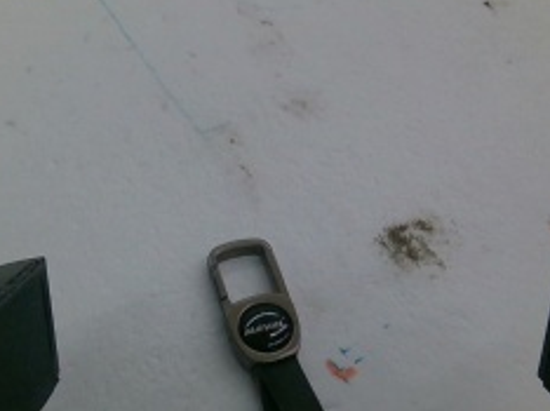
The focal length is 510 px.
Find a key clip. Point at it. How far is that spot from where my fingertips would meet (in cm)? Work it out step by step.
Where the fingertips would meet: pixel (290, 285), depth ≈ 11.4 cm
Key clip: pixel (262, 327), depth ≈ 14.8 cm
Forward = object depth − fingertip depth = 14.8 − 11.4 = 3.4 cm
Right of the fingertips ≈ -0.5 cm
Down from the fingertips ≈ 1.5 cm
Distance = √(forward² + right² + down²) = √(3.4² + (-0.5)² + 1.5²) = 3.7 cm
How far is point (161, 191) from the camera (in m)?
0.180
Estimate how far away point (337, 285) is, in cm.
16.5
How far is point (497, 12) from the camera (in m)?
0.250
